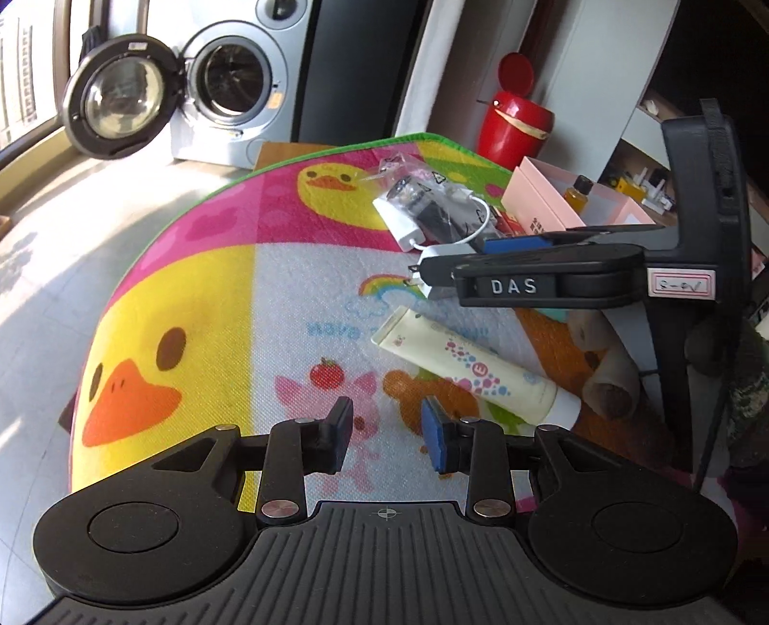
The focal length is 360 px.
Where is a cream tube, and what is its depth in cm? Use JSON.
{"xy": [409, 335], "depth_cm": 20.8}
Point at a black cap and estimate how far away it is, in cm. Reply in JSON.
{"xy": [583, 185], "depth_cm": 33.2}
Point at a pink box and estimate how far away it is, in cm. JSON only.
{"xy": [532, 196], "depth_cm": 33.4}
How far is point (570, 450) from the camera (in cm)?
8.1
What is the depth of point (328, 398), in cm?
18.2
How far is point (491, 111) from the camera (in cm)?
111.5
